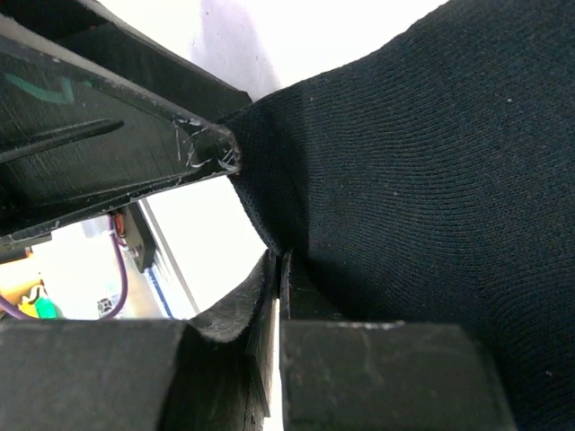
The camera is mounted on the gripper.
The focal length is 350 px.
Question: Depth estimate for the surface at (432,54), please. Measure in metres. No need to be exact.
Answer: 0.08 metres

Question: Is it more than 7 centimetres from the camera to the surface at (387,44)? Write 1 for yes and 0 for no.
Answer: 1

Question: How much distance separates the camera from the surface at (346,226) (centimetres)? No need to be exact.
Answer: 11 centimetres

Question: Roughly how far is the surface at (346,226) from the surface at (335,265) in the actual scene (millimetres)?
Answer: 16 millimetres

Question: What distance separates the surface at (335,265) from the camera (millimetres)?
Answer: 121 millimetres

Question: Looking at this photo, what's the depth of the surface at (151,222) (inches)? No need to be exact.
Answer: 13 inches

